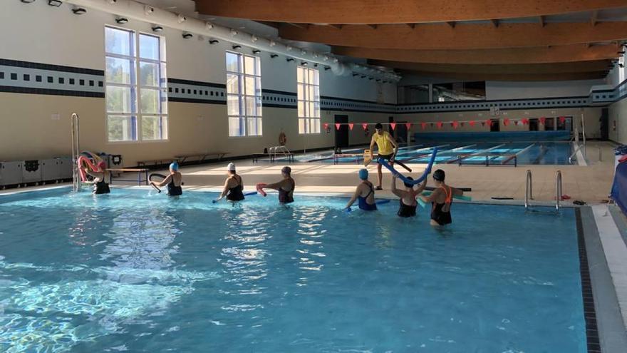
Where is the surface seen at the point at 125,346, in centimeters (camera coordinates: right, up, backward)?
(-122, -110, -349)

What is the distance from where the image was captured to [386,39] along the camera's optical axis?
19.6 meters

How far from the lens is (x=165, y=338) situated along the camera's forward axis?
3.62m

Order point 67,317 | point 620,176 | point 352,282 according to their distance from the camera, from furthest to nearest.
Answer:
point 620,176 > point 352,282 > point 67,317

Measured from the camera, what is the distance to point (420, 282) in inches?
191

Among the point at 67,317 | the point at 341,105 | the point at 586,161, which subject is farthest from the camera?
the point at 341,105

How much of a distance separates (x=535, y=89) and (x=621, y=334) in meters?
35.0

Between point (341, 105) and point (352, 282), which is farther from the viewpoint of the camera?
point (341, 105)

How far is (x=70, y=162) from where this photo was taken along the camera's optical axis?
13.4 meters

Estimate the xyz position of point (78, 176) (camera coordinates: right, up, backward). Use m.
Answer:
(-4.99, 0.00, -11.45)

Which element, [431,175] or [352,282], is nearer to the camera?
[352,282]

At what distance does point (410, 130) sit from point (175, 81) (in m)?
24.3

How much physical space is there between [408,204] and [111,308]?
15.3ft

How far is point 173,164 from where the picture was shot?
1038cm

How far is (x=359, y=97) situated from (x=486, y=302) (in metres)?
29.0

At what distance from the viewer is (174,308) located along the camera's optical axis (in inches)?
166

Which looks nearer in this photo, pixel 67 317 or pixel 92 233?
pixel 67 317

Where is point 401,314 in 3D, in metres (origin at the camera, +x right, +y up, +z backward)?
(0.66, -1.03, -4.04)

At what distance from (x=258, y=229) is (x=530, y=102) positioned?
32178mm

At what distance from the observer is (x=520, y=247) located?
19.9 ft

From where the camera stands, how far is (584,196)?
8875 millimetres

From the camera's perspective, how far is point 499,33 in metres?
18.4

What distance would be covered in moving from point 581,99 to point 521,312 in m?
34.5
